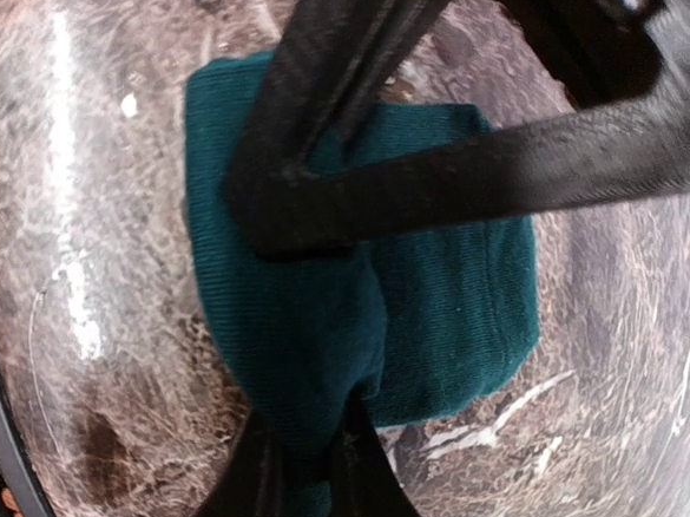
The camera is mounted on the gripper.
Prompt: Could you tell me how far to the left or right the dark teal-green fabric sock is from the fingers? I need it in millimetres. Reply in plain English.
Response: Relative to the jaws, the side-to-side position of the dark teal-green fabric sock is 28 mm right.

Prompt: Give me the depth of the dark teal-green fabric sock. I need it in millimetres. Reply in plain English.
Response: In camera coordinates, the dark teal-green fabric sock has a depth of 97 mm.

